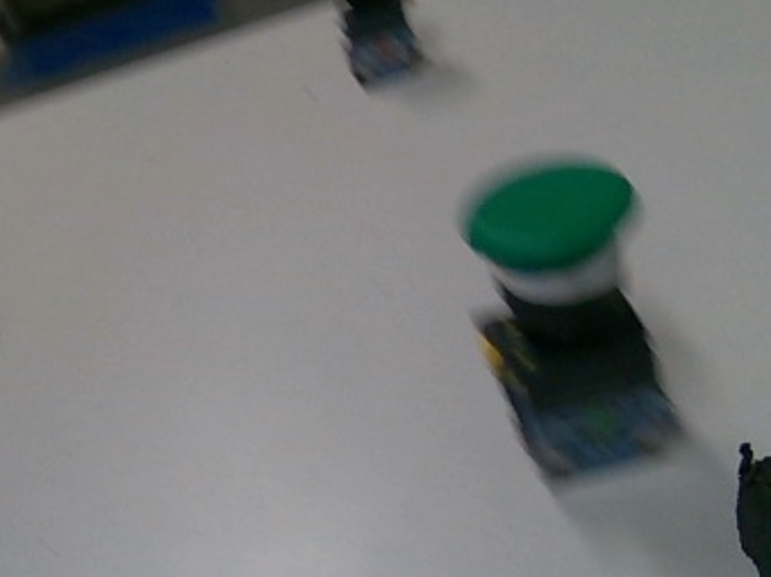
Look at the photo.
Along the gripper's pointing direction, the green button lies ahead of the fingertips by 103 millimeters.
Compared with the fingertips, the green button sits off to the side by 52 millimeters right.
